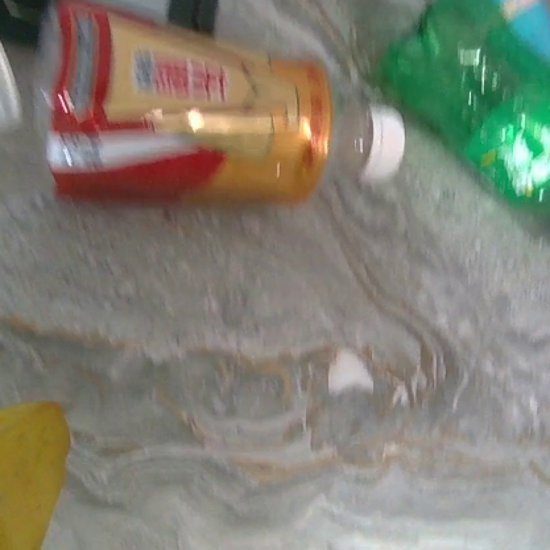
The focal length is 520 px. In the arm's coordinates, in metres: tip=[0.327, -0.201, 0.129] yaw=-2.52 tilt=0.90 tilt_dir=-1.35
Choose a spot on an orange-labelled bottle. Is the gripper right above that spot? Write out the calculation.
Orange-labelled bottle: at (191, 115)
Going straight down, the gripper lands at: (189, 426)
Offset right in the picture ≈ -0.020 m
Offset up in the picture ≈ 0.091 m
Picture right, in the arm's axes = (cos(yaw), sin(yaw)) = (cos(-2.52), sin(-2.52)) = (-0.813, -0.582)
Picture up, in the arm's axes = (-sin(yaw), cos(yaw)) = (0.582, -0.813)
Move = offset right * picture right + offset up * picture up = -0.020 * (-0.813, -0.582) + 0.091 * (0.582, -0.813) = (0.069, -0.062) m
Target = tip + move = (0.327, -0.201) + (0.069, -0.062) = (0.396, -0.263) m
Length of the move = sqrt(0.069^2 + (-0.062)^2) = 0.093 m
Lined up (within 0.02 m)? 0.093 >= 0.02, so no
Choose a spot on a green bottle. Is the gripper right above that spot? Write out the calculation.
Green bottle: at (515, 128)
Going straight down, the gripper lands at: (189, 426)
Offset right in the picture ≈ 0.125 m
Offset up in the picture ≈ 0.128 m
Picture right, in the arm's axes = (cos(yaw), sin(yaw)) = (cos(-2.52), sin(-2.52)) = (-0.813, -0.582)
Picture up, in the arm's axes = (-sin(yaw), cos(yaw)) = (0.582, -0.813)
Move = offset right * picture right + offset up * picture up = 0.125 * (-0.813, -0.582) + 0.128 * (0.582, -0.813) = (-0.027, -0.177) m
Target = tip + move = (0.327, -0.201) + (-0.027, -0.177) = (0.300, -0.378) m
Length of the move = sqrt((-0.027)^2 + (-0.177)^2) = 0.179 m
Lined up (within 0.02 m)? 0.179 >= 0.02, so no
